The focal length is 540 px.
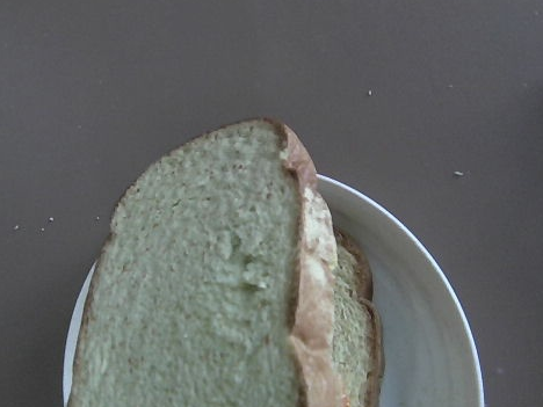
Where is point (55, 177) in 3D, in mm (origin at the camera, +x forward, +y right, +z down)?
(320, -132, -16)

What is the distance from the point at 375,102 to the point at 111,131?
0.153 metres

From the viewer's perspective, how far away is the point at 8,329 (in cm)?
31.4

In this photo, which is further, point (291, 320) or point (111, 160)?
point (111, 160)

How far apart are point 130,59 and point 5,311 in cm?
17.0

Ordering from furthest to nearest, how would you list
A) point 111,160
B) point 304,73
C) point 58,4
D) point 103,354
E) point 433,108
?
1. point 58,4
2. point 111,160
3. point 304,73
4. point 433,108
5. point 103,354

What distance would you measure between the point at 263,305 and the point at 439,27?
193mm

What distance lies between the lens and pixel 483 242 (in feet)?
0.791

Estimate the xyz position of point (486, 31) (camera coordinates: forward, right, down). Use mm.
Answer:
(255, 100, -80)

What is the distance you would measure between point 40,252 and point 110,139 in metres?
0.080

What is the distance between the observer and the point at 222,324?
0.130 m

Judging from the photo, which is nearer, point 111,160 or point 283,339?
point 283,339

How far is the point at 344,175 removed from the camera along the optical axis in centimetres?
26.4

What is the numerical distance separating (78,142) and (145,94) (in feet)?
0.170

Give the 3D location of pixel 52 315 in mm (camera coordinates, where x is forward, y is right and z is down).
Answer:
(305, -127, 65)

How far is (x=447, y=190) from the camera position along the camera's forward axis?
0.817 feet

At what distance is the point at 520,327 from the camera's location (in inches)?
9.10

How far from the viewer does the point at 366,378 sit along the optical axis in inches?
9.29

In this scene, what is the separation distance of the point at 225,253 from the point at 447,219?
0.142 metres

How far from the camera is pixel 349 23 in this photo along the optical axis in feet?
0.907

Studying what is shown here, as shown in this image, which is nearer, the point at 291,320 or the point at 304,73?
the point at 291,320

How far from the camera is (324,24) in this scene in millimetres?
281

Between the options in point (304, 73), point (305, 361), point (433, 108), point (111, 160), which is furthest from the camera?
point (111, 160)
